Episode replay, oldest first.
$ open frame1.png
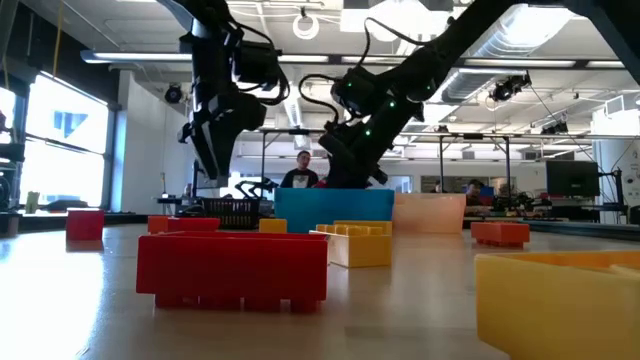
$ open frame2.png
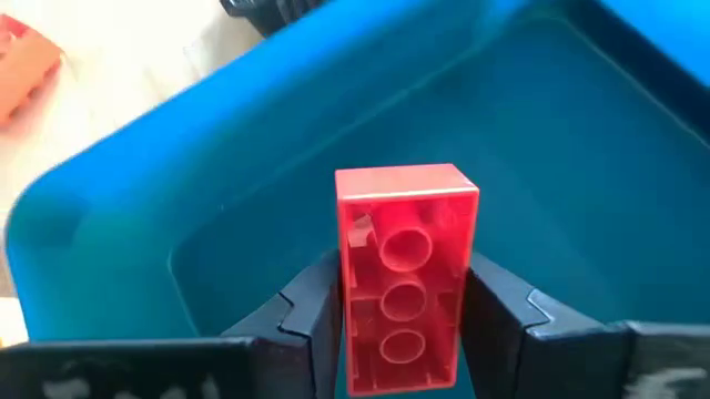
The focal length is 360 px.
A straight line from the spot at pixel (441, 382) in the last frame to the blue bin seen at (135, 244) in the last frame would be 138 mm long.
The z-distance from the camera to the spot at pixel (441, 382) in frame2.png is 98 mm.
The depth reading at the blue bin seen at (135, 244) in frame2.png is 157 mm.
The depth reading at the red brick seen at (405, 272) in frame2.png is 87 mm.
